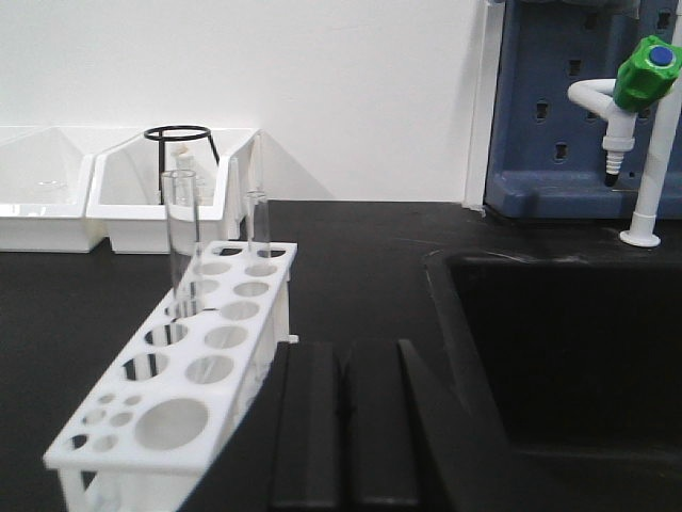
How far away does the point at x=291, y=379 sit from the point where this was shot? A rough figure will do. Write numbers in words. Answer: Ten centimetres.
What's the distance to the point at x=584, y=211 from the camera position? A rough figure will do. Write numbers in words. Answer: Sixty-nine centimetres.
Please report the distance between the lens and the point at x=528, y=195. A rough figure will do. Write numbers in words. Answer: Sixty-nine centimetres.
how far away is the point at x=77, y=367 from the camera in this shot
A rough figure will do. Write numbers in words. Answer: Forty-three centimetres.
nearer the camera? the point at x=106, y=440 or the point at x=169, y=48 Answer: The point at x=106, y=440.
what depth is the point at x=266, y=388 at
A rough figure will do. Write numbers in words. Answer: Ten centimetres.
